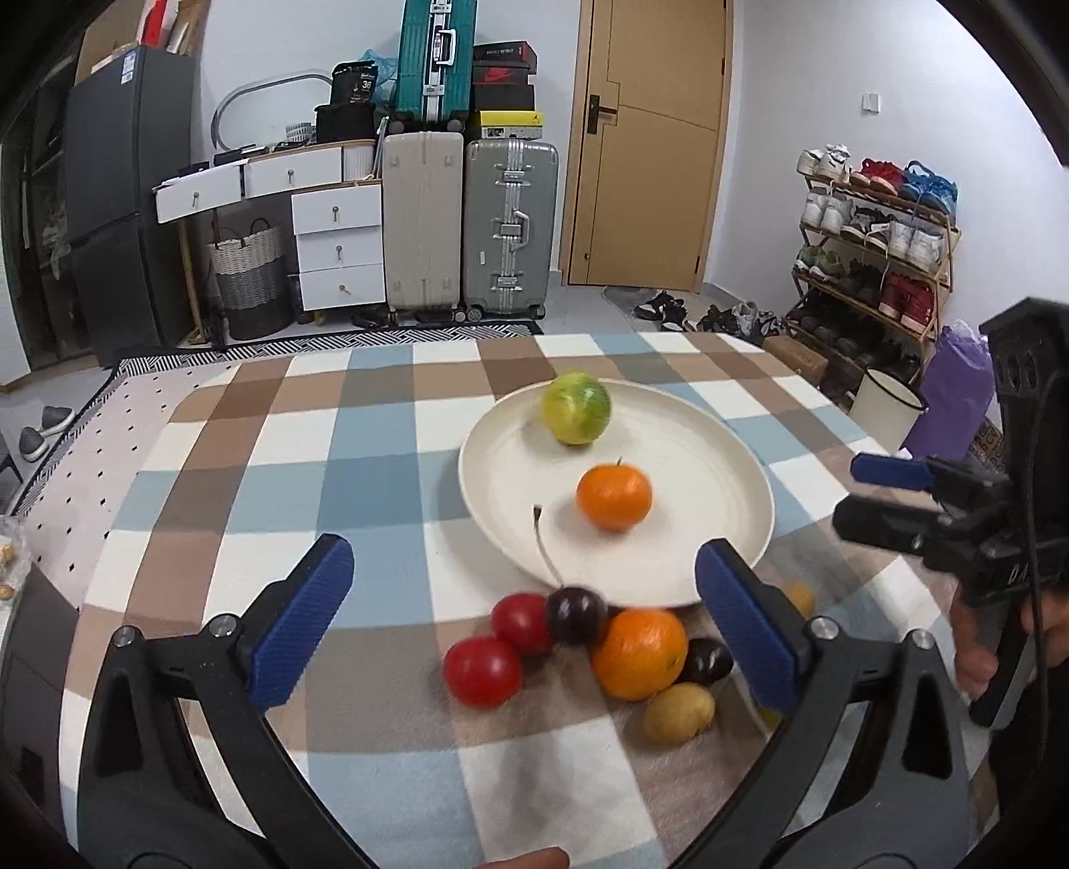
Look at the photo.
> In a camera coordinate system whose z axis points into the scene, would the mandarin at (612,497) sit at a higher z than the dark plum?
Yes.
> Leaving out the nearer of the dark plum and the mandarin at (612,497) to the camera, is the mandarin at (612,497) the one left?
Yes.
